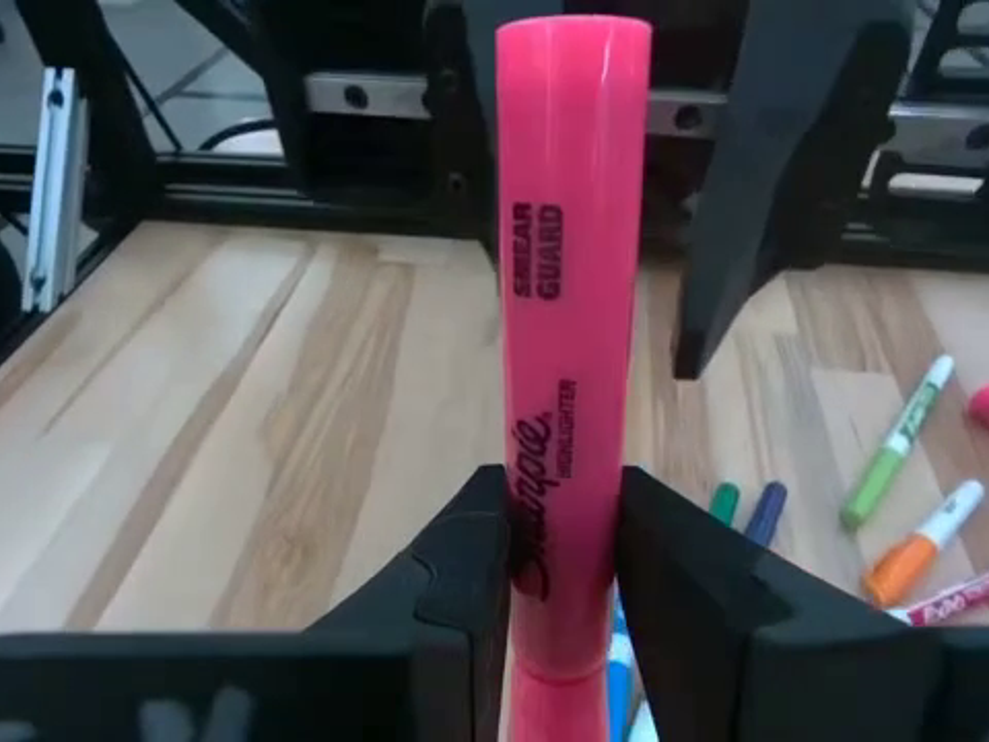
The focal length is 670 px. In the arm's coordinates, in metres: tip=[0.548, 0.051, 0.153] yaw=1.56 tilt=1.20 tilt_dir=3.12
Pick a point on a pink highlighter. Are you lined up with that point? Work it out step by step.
Pink highlighter: pixel (571, 310)
Spot straight below the gripper: (561, 487)
Gap right in the picture ≈ -0.002 m
Gap up in the picture ≈ -0.004 m
Picture right, in the arm's axes = (cos(yaw), sin(yaw)) = (cos(1.56), sin(1.56)) = (0.011, 1.000)
Picture up, in the arm's axes = (-sin(yaw), cos(yaw)) = (-1.000, 0.011)
Move = gap right × picture right + gap up × picture up = -0.002 × (0.011, 1.000) + (-0.004) × (-1.000, 0.011) = (0.004, -0.002) m
New position = tip + move = (0.548, 0.051) + (0.004, -0.002) = (0.552, 0.049) m
Length of the move = √(0.004² + (-0.002)²) = 0.004 m
Lined up (within 0.02 m)? 0.004 < 0.02, so yes
